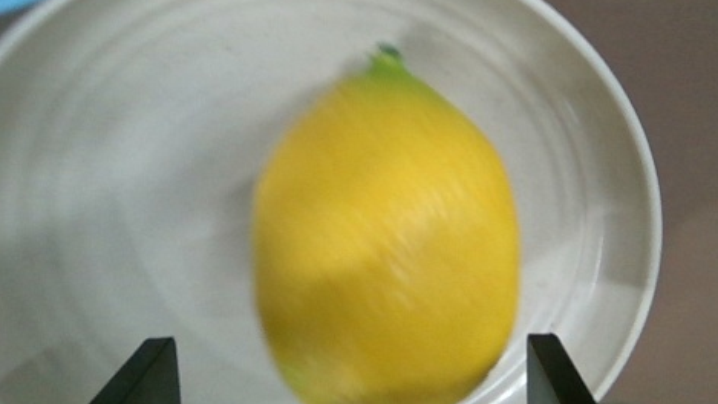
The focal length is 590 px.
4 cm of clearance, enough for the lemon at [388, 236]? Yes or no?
no
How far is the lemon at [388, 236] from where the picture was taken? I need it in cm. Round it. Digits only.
14
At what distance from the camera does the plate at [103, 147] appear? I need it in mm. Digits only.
178
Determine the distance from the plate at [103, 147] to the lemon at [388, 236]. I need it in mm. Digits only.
96
